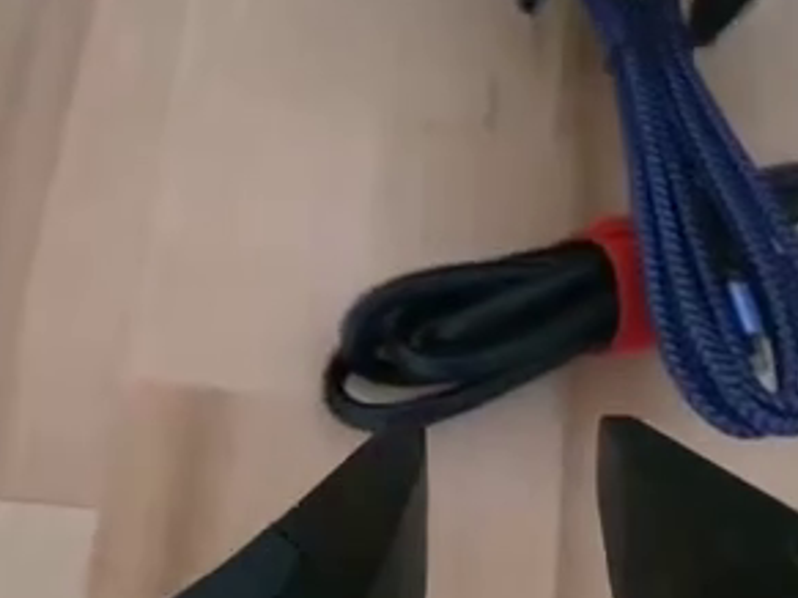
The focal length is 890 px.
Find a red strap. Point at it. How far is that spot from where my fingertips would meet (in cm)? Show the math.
Where the fingertips would meet: pixel (520, 462), depth: about 11.0 cm
Red strap: pixel (610, 231), depth: about 17.4 cm
Forward = object depth - fingertip depth = 17.4 - 11.0 = 6.4 cm
Right of the fingertips: about 2.4 cm
Down from the fingertips: about -3.4 cm
Total distance = sqrt(forward^2 + right^2 + down^2) = sqrt(6.4^2 + 2.4^2 + (-3.4)^2) = 7.6 cm
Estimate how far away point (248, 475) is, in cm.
17.5
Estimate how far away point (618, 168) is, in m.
0.204
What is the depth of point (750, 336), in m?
0.154
